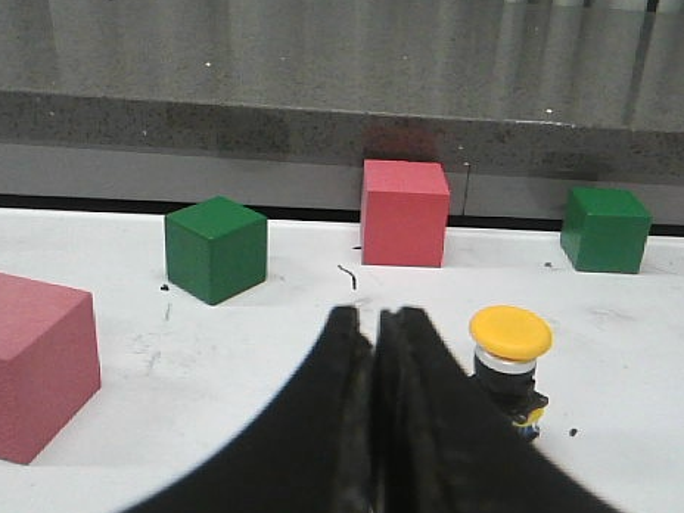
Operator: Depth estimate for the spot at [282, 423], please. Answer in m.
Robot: 0.084 m.
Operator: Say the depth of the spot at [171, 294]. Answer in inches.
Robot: 19.2 in.
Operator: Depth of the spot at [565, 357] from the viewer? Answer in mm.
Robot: 444 mm.
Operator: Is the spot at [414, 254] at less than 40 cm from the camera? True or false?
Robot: False.
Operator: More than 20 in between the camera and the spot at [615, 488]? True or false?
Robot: False.
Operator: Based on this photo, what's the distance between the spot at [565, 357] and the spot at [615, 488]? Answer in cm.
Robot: 10.3 cm.
